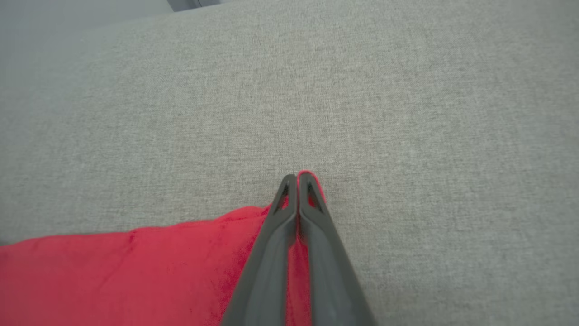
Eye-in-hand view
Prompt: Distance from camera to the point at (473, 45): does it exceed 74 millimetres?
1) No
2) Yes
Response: 2

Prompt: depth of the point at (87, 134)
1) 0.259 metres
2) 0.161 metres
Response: 2

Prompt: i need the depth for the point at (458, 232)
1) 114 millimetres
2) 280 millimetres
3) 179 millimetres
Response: 1

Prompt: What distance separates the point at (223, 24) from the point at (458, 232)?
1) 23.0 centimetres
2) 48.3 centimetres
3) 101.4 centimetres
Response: 1

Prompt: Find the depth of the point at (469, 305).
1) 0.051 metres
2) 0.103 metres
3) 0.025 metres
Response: 2

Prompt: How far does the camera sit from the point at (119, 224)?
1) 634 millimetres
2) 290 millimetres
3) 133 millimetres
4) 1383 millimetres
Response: 3

